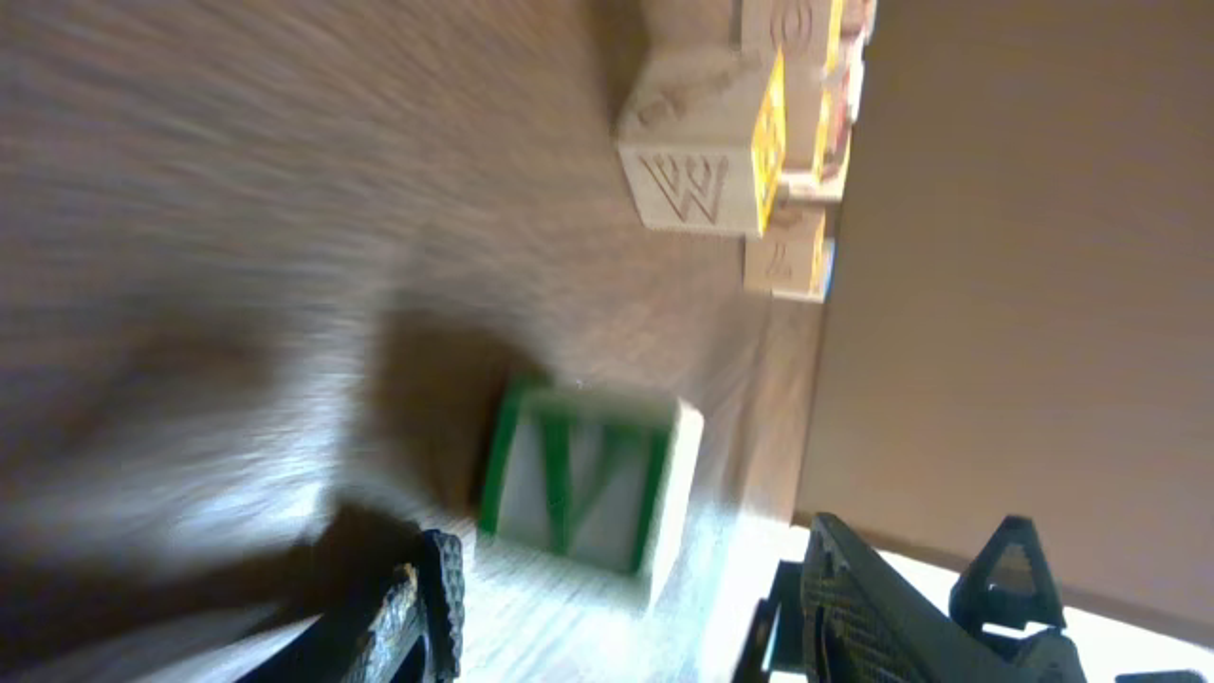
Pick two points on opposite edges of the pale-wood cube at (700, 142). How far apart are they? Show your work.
Real size ≈ 4.1 cm
Endpoints: (694, 230), (707, 49)
Size in pixels = √((707 − 694)² + (230 − 49)²) = 181 px
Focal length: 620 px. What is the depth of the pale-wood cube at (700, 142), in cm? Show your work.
Distance from the camera = focal length × real size / size in pixels = 620 × 4.1 / 181 = 14.0 cm
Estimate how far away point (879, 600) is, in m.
0.07
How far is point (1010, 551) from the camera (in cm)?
41.0
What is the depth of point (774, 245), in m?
0.27
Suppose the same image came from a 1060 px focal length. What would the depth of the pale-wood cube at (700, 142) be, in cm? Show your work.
Distance from the camera = focal length × real size / size in pixels = 1060 × 4.1 / 181 = 24.0 cm
